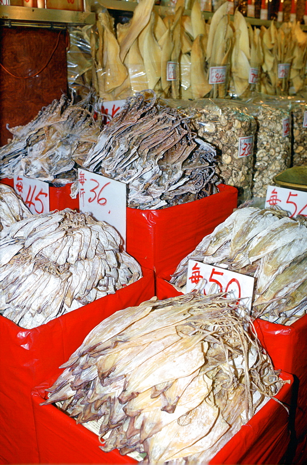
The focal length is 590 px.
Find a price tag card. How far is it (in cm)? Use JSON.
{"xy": [103, 199], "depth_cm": 193.5}
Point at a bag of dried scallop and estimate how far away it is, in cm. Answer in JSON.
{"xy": [225, 137], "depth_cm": 216.8}
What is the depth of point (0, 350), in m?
1.628
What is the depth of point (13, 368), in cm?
159.7
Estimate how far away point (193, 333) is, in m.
1.459
